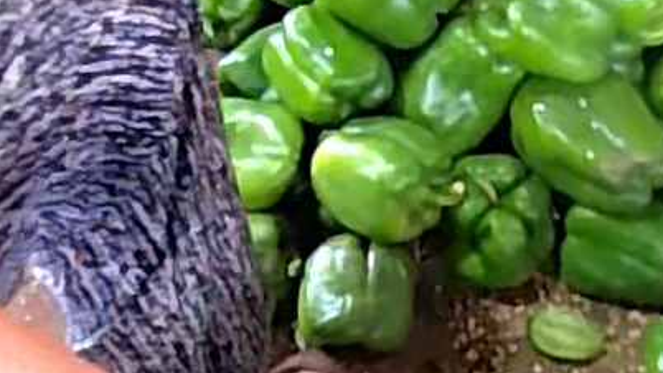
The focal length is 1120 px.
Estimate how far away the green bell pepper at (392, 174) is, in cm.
76.8
